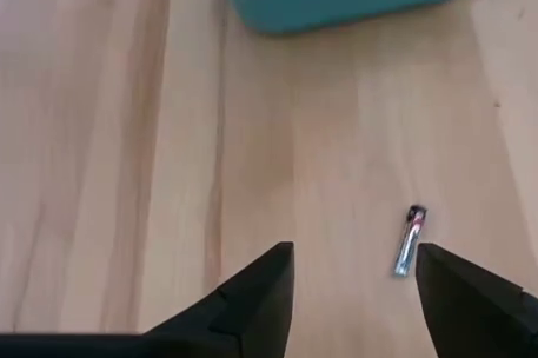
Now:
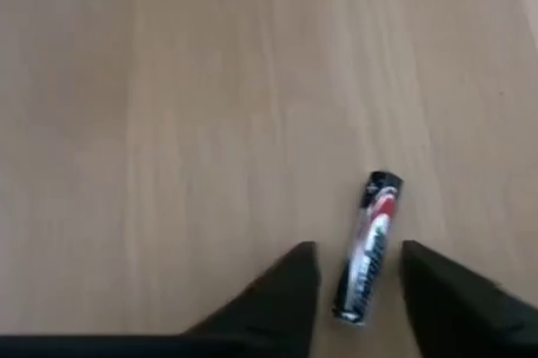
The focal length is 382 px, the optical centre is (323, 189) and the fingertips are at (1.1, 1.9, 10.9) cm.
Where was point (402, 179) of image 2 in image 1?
[427, 209]
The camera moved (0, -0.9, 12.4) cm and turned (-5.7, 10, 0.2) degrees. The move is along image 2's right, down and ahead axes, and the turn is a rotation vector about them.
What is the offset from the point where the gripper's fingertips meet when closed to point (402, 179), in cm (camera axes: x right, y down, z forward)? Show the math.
Match in image 1: (427, 209)
Lens distortion: small
Without the rotation = (427, 209) rotated by (5.7, -10, -0.2) degrees = (358, 171)
Parallax in x = 358 - 402 = -44 px
Pixels from centre = 358 - 323 = 35 px
Depth = (focal length * move right - pixels from centre * move ahead) / parallax = (382 * 0 - 35 * 12.4) / (-44) = (0 - 434) / (-44) = -434 / (-44) = 9.9 cm
Right of the camera = (x - centre x) * depth / focal length = (402 - 323) * 9.9 / 382 = 2.0 cm
Down from the camera = (y - centre y) * depth / focal length = (179 - 189) * 9.9 / 382 = -0.3 cm
Offset = (right, down, depth) - fingertips = (2.0, -0.3, 9.9) - (1.1, 1.9, 10.9) = (0.9, -2.2, -1.0) cm
Between the fingers? no
